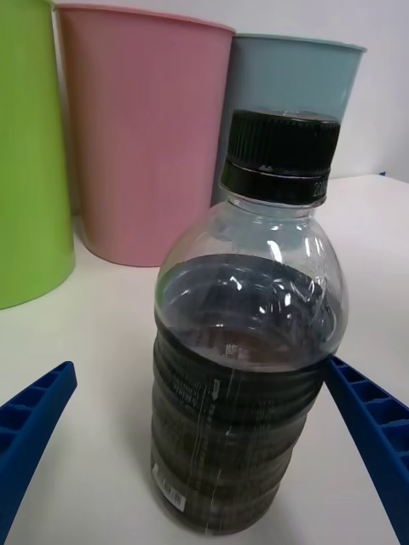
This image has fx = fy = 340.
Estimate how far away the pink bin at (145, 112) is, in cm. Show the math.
Actual size ≈ 21.9 cm
Edges: (112, 260), (146, 12)
Size in pixels = √((146 - 112)² + (260 - 12)²) = 250 px
Distance from the camera = focal length · actual size / size in pixels = 340 · 21.9 / 250 = 29.8 cm
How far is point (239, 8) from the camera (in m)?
0.416
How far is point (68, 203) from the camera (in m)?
0.317
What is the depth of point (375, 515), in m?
0.172
